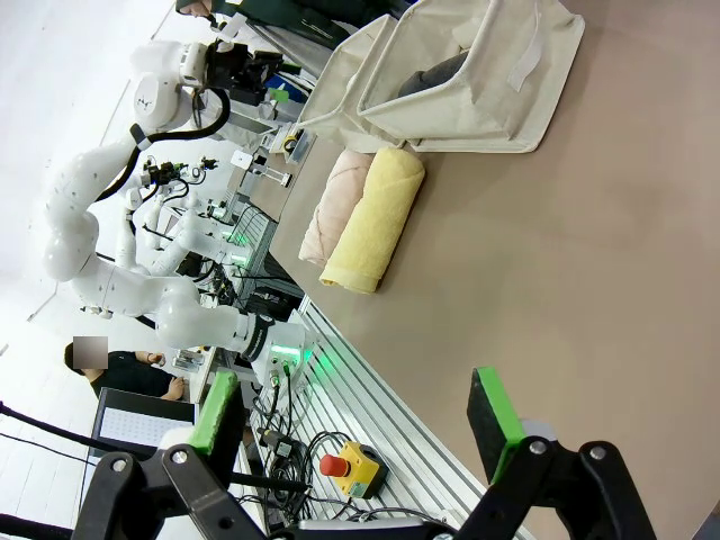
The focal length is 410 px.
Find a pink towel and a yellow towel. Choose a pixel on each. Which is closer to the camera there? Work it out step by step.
Pink towel: pixel (345, 182), depth ≈ 69.6 cm
Yellow towel: pixel (358, 261), depth ≈ 55.9 cm
Comparison: 55.9 < 69.6
Closer to the camera: yellow towel
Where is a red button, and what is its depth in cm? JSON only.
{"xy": [333, 466], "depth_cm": 63.0}
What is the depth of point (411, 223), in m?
0.585
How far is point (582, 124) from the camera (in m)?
0.365
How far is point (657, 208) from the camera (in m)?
0.270
